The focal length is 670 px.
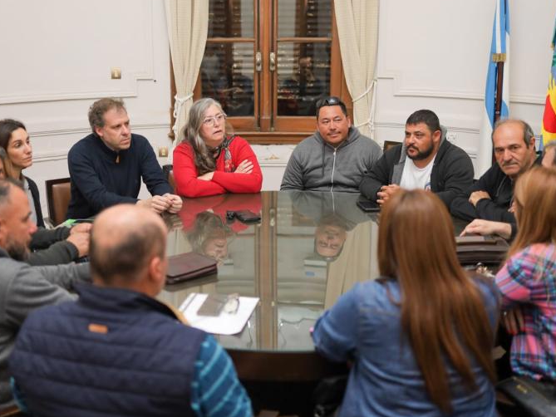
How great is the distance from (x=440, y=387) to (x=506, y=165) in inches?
73.1

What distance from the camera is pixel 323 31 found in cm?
580

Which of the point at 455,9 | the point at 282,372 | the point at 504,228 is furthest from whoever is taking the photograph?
the point at 455,9

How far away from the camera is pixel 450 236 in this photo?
159 centimetres

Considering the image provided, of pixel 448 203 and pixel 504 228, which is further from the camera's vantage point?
pixel 448 203

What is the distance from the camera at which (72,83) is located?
544 cm

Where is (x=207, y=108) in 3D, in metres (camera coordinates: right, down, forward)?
(-0.39, -0.55, 3.69)

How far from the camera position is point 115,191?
3.72m

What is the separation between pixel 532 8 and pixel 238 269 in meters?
3.56

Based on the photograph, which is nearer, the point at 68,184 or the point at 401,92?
the point at 68,184

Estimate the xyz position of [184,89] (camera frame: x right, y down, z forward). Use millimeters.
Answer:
(-790, -1003, 5652)

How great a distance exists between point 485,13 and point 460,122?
33.5 inches

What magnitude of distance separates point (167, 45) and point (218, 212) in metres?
2.80

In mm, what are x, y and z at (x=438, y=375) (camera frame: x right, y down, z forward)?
(363, 379, 1520)

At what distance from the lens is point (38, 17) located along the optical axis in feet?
17.0

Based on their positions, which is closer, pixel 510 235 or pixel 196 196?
pixel 510 235

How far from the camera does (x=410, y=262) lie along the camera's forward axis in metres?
1.57

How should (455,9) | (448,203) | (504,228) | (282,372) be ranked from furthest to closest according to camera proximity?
(455,9) → (448,203) → (504,228) → (282,372)

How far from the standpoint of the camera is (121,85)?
562 centimetres

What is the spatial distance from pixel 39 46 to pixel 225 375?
450 cm

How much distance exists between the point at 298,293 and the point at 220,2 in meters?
4.12

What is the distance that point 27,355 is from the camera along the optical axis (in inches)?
56.1

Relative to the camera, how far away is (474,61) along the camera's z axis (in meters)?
5.31
